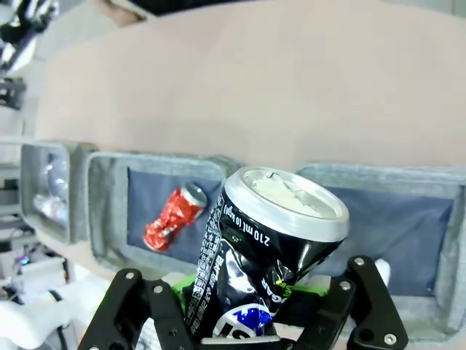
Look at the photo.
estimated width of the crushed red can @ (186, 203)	46 mm.
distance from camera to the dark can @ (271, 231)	86 mm.
